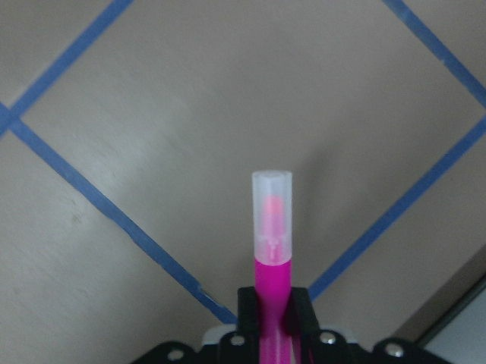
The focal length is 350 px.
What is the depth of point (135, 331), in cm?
25.2
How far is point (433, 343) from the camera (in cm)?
25.6
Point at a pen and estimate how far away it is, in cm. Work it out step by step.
Location: (272, 185)
Opposite edges: (255, 267), (290, 267)
Apparent size = 290 - 255 = 35 px
True size ~ 1.5 cm
Distance from the camera = focal length * true size / apparent size = 350 * 1.5 / 35 = 15.0 cm
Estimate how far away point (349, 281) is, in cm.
25.6
